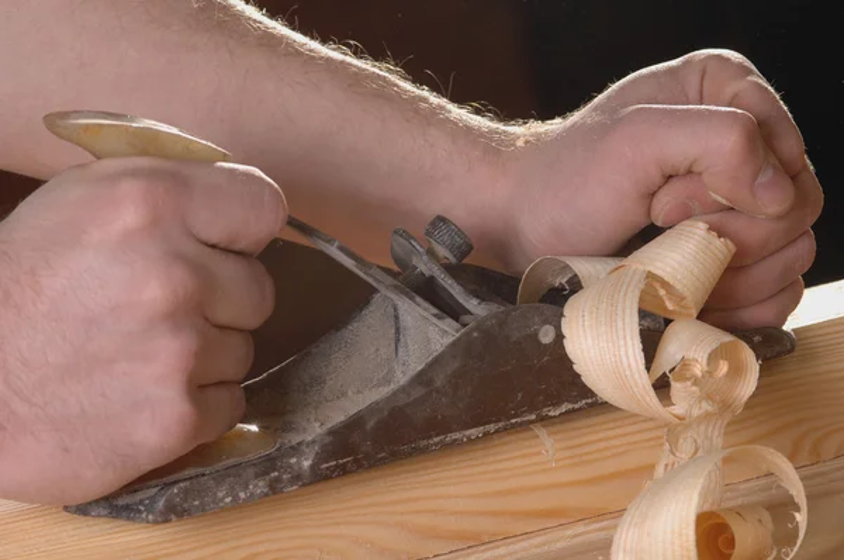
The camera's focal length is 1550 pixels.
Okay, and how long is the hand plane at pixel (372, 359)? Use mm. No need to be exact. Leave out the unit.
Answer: 240
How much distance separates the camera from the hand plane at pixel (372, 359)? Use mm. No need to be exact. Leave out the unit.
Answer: 537
